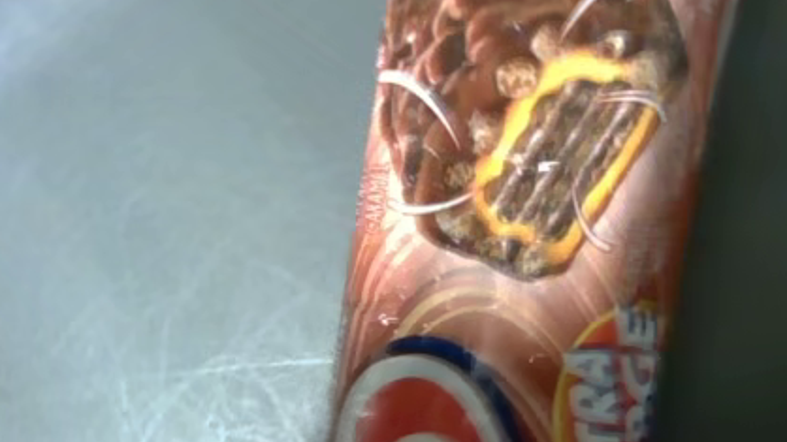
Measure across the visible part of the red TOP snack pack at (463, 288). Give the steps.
Actual span: about 4.3 cm
Endpoints: (350, 273), (667, 317)
Span in the image = sqrt((667 - 350)^2 + (317 - 273)^2) = 320 px
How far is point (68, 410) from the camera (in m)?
0.098
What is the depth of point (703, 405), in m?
0.093
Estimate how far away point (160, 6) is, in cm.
9.1
